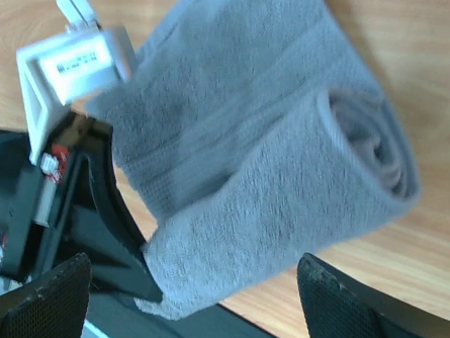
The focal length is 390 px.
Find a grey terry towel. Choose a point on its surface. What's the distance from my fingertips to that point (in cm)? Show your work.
Where the fingertips would meet: at (194, 261), depth ~ 14.9 cm
Grey terry towel: at (293, 154), depth ~ 19.5 cm
Ahead = object depth - fingertip depth = 19.5 - 14.9 = 4.6 cm
Right of the fingertips ~ 4.9 cm
Down from the fingertips ~ -4.7 cm
Total distance = sqrt(ahead**2 + right**2 + down**2) = sqrt(4.6**2 + 4.9**2 + (-4.7)**2) = 8.2 cm
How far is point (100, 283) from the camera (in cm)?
25.8
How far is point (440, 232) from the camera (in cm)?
21.6
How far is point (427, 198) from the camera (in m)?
0.215
